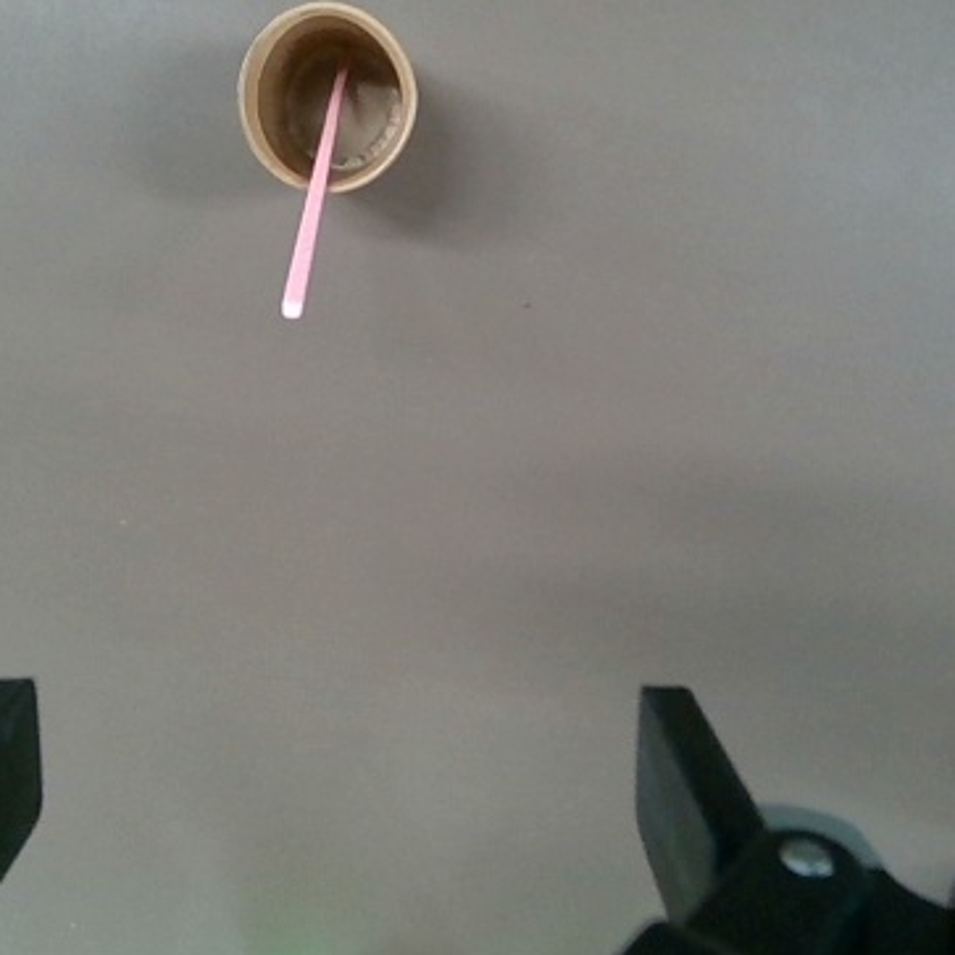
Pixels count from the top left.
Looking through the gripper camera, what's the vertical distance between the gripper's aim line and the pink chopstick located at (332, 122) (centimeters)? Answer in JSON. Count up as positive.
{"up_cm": 12.5}
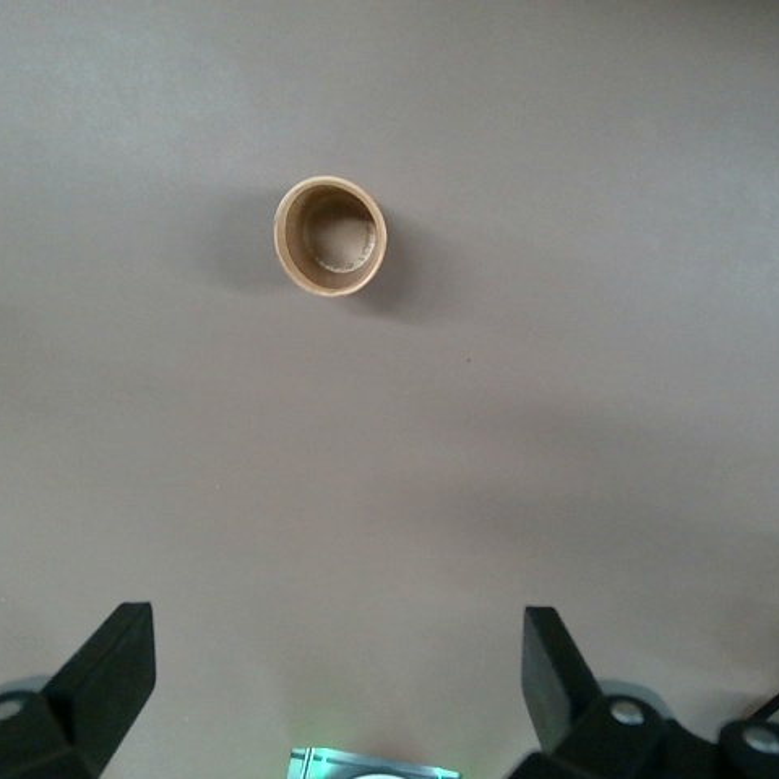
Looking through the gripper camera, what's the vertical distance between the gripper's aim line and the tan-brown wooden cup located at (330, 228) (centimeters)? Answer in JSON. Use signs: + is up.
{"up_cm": 15.8}
